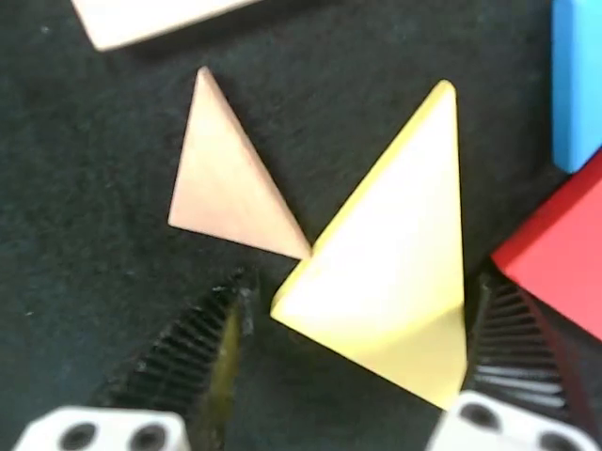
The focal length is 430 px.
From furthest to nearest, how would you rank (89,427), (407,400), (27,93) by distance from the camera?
1. (407,400)
2. (27,93)
3. (89,427)

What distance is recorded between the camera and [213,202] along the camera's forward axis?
0.318ft

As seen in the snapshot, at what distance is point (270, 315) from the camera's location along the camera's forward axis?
0.121 meters

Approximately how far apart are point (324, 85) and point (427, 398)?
0.099 m

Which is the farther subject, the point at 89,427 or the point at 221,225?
the point at 221,225

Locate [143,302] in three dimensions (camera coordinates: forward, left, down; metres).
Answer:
(0.118, 0.042, 0.023)

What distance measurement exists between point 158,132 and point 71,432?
61mm

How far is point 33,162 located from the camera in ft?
0.327

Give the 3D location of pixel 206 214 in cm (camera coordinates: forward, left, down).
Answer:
(9.8, 2.1, -0.1)

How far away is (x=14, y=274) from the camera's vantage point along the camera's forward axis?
0.114 metres

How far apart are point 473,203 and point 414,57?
38 mm

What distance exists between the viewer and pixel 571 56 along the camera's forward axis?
3.23 inches

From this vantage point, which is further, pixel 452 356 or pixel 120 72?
pixel 452 356

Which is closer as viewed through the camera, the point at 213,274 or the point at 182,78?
the point at 182,78

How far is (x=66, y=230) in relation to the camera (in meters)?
0.108

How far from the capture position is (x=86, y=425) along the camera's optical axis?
0.072 meters

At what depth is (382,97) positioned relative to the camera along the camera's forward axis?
9.3cm

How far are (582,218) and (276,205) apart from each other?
0.229 feet

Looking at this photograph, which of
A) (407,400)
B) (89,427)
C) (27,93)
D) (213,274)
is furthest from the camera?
(407,400)

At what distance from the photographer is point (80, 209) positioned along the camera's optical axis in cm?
10.6

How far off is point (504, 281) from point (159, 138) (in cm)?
9.2

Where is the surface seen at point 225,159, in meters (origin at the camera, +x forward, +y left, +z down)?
(0.092, 0.015, -0.013)

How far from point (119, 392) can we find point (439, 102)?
0.087 meters
